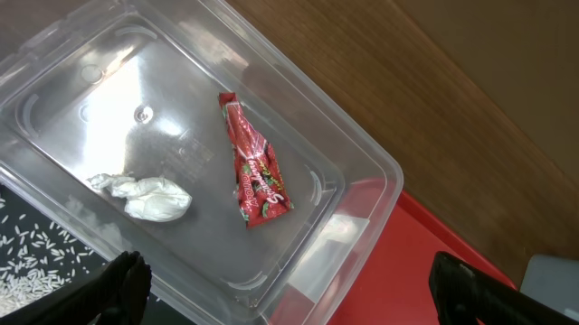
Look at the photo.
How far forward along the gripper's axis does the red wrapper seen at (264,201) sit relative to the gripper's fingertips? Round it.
Looks like 18 cm.
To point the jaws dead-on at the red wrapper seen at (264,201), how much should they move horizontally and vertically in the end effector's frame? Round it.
It's 3 cm left and 9 cm down in the gripper's frame.
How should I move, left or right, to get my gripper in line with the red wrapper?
Hmm, left.
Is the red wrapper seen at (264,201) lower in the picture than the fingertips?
No.
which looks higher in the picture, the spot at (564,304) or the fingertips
In the picture, the fingertips appear higher than the spot at (564,304).
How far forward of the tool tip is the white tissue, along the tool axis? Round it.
That'd be 14 cm.
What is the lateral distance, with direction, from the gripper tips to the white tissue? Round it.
11 cm left, more or less.
